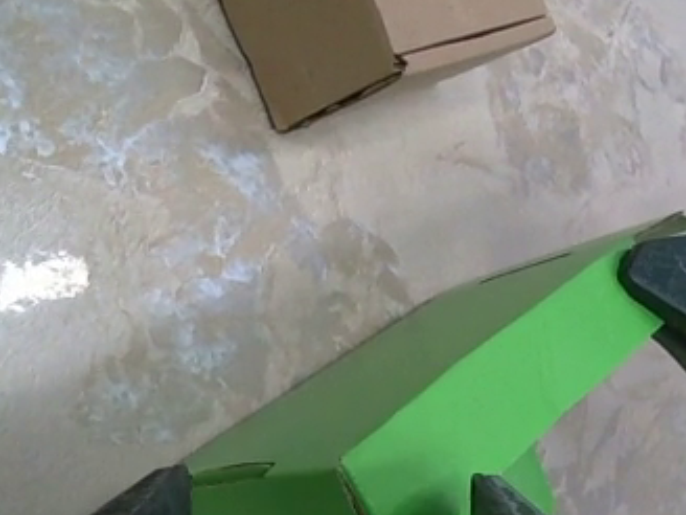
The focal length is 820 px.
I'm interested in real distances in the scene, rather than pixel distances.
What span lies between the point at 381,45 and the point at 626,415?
0.230 m

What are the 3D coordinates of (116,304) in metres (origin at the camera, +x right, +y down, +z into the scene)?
(-0.056, 0.012, 0.203)

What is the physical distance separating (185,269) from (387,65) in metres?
0.075

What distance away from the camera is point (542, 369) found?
0.180 m

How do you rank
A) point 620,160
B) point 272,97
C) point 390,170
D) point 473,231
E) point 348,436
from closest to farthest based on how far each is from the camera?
point 348,436
point 272,97
point 390,170
point 473,231
point 620,160

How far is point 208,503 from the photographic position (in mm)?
173

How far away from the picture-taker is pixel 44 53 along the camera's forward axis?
0.677 ft

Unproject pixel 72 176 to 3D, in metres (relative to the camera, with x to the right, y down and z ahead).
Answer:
(-0.066, -0.019, 0.204)

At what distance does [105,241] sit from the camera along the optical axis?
206mm

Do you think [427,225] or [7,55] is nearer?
[7,55]

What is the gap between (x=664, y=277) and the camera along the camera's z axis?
0.206 m

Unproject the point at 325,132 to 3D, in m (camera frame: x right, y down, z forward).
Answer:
(-0.005, -0.039, 0.269)

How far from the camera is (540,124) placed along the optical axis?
0.366m

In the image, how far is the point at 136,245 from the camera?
0.694 feet

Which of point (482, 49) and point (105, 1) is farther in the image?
point (482, 49)

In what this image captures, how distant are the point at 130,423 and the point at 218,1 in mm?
127

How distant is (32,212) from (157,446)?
2.50 inches

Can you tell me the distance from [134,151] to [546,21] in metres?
0.146

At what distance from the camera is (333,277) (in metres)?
0.256

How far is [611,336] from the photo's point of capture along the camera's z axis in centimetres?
19.8

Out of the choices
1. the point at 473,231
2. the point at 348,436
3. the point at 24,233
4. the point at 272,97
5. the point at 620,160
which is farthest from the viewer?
the point at 620,160

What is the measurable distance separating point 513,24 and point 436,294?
0.092 metres

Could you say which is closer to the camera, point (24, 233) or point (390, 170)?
point (24, 233)
